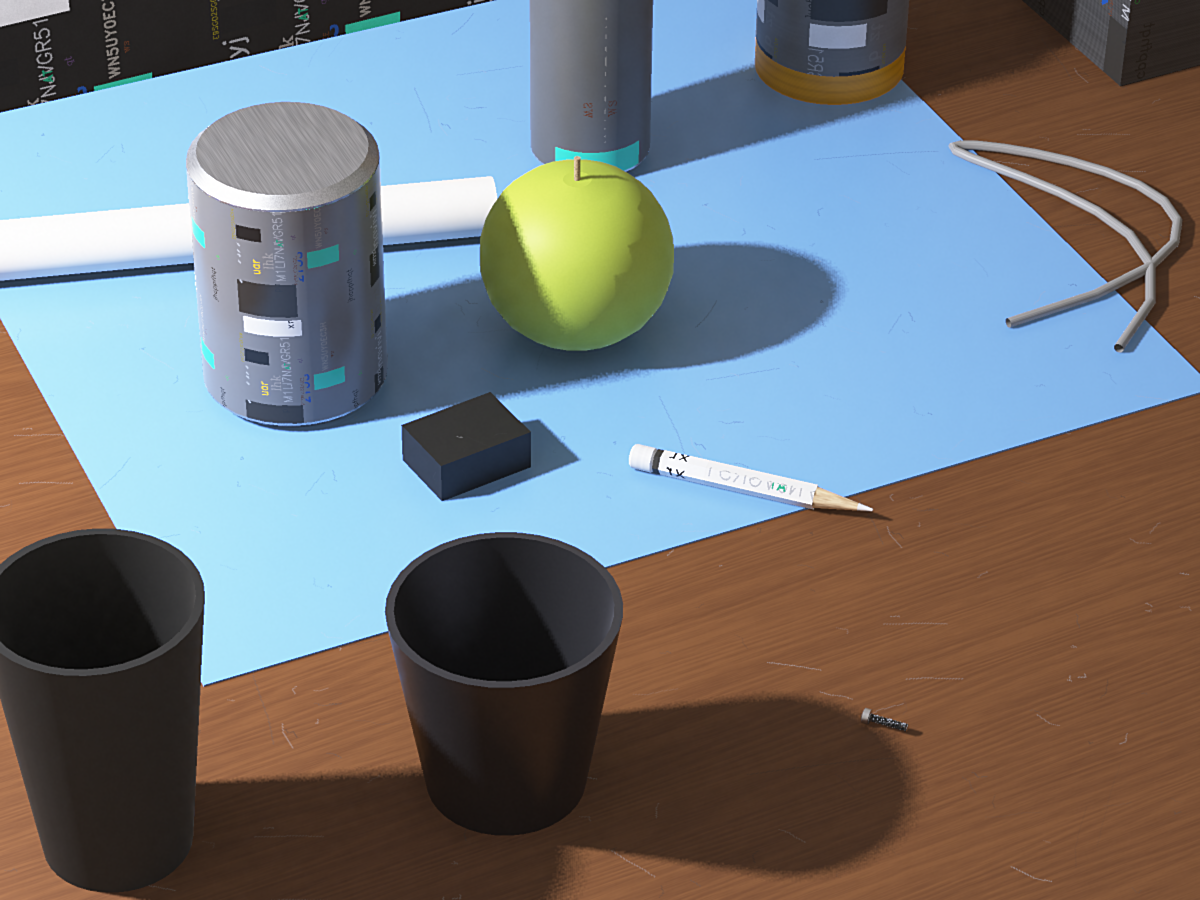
Looking at the cup at column 111, row 720 and the can at column 288, row 263, what sits nearer the lens is the cup.
Measured from the camera, the bolt at column 882, row 720 is 1.17 m away.
The distance between the lens and pixel column 511, row 326 is 1.34 m.
Straight-line distance, the cup at column 111, row 720 to the can at column 288, row 263: 0.26 m.
The camera sees pixel column 71, row 811 at a depth of 1.08 m.
The vector from pixel column 145, row 521 to the bolt at column 882, row 720 has a length of 0.30 m.
From the viewpoint of this photo, pixel column 1129, row 883 is 1.12 m away.
The z-distance from the camera to pixel column 145, row 521 is 1.26 m.
